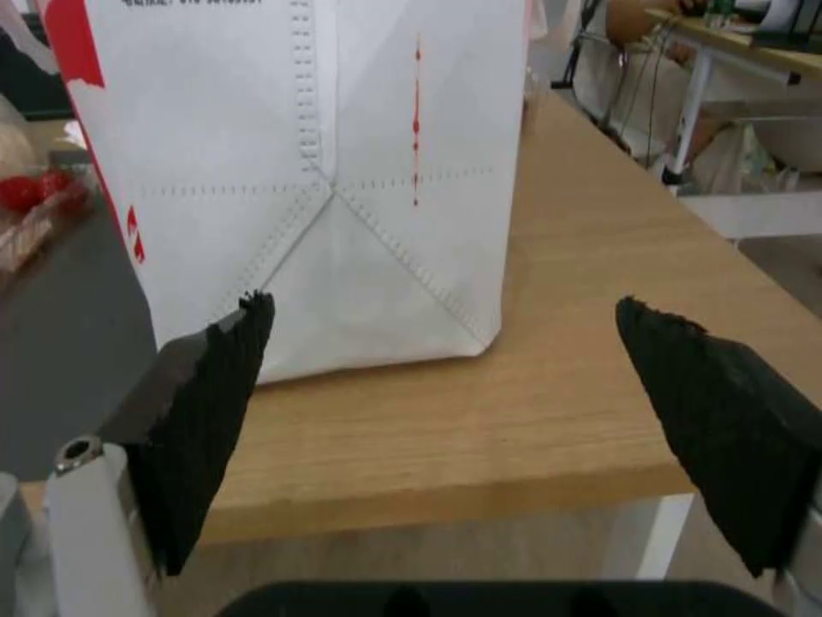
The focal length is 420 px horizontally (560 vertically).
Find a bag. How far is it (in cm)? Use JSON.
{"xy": [312, 152], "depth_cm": 20.0}
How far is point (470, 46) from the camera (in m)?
0.20
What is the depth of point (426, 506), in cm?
21.8
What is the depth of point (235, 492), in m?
0.21
